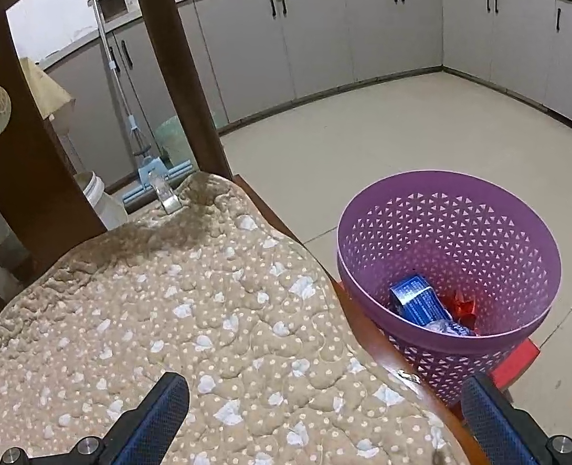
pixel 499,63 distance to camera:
143.7 centimetres.
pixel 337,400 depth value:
16.0 centimetres.
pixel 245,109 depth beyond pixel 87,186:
69.4 centimetres.
